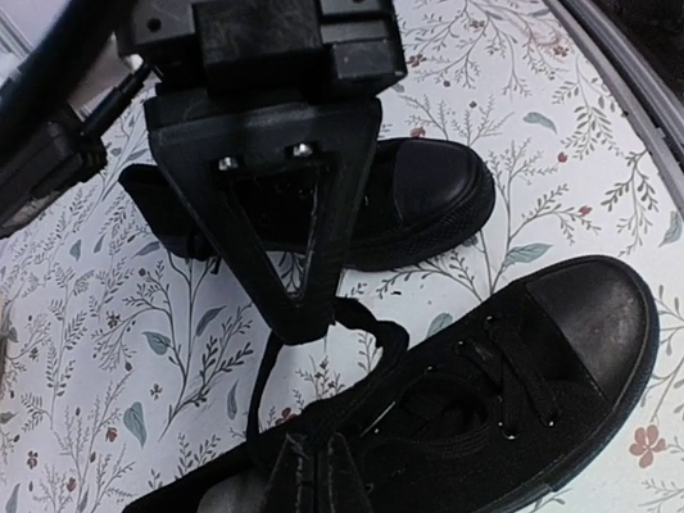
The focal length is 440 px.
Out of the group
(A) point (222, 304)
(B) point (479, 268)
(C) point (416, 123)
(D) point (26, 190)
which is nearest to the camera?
(D) point (26, 190)

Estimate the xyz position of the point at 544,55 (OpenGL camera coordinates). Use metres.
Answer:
(0.170, 0.162, -0.309)

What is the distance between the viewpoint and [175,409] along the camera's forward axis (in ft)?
0.84

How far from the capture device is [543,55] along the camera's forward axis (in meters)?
0.31

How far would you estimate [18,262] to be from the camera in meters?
0.43

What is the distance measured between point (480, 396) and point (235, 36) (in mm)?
147

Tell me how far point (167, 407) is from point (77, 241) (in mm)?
247

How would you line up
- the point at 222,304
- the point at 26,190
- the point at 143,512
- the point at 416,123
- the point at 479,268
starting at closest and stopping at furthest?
the point at 26,190 < the point at 143,512 < the point at 479,268 < the point at 222,304 < the point at 416,123

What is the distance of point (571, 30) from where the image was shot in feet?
1.09

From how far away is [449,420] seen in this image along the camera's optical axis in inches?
6.22

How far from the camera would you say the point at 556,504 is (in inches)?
6.29

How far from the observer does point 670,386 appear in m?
0.17

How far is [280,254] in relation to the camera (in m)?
0.29

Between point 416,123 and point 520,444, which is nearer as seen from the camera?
point 520,444

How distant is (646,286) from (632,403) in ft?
0.16

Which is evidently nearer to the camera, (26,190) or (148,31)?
(148,31)

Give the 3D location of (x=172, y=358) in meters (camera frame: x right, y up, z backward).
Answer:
(-0.114, -0.071, -0.277)

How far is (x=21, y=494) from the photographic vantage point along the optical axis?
25.2 centimetres

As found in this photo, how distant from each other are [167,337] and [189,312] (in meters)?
0.02

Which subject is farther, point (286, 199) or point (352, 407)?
point (286, 199)

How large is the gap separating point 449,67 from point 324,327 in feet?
0.94

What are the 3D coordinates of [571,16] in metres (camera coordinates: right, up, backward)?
(0.235, 0.236, -0.352)

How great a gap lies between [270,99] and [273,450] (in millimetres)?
136
